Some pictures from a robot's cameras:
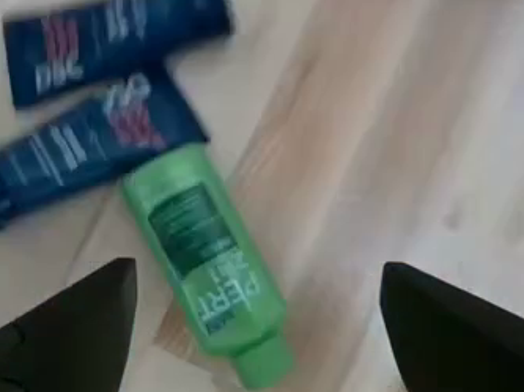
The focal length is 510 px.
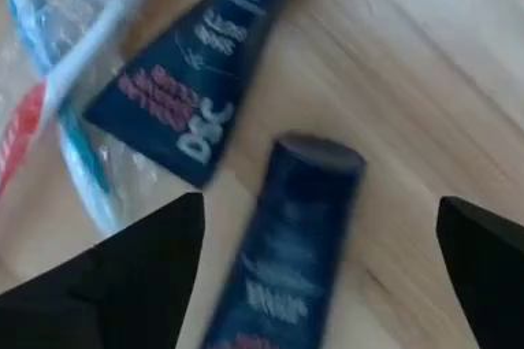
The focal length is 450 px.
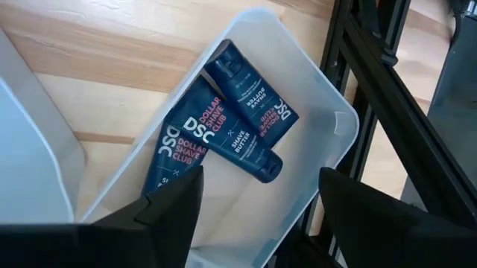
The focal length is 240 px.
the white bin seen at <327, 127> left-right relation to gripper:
right
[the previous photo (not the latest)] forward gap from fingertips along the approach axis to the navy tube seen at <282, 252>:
1 cm
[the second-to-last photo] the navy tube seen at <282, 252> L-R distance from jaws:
left: 1 cm
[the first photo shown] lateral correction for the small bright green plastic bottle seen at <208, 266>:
left
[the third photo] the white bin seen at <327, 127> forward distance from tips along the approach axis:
10 cm
